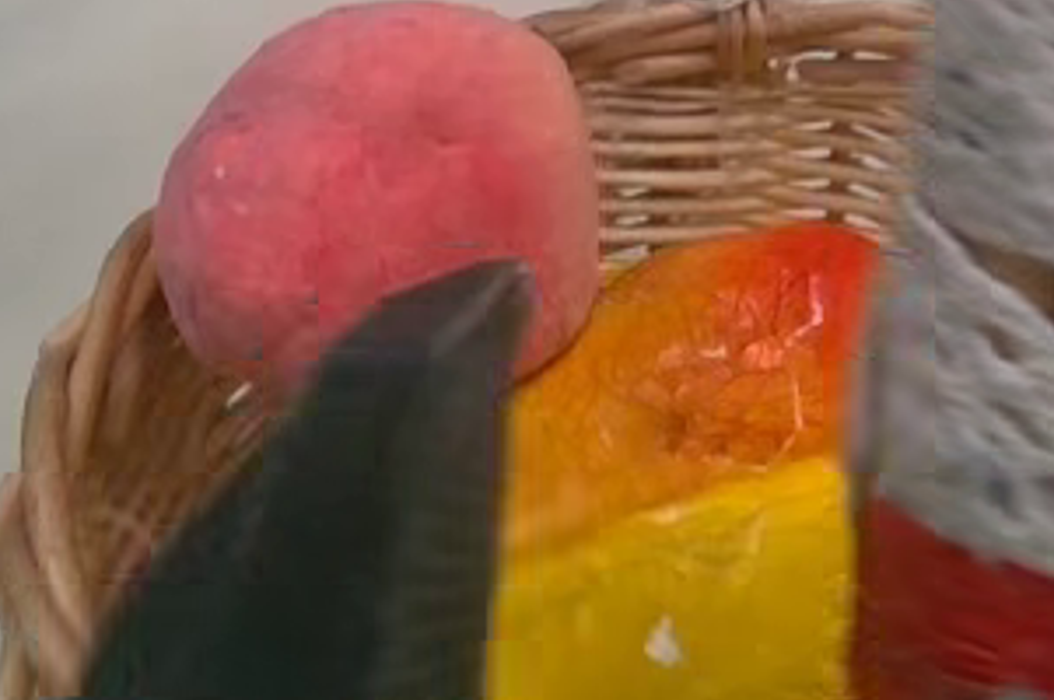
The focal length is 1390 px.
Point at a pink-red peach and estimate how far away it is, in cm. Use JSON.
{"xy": [397, 141], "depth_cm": 18.4}
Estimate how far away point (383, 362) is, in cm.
8.1
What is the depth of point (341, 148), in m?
0.182
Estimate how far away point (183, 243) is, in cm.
18.0
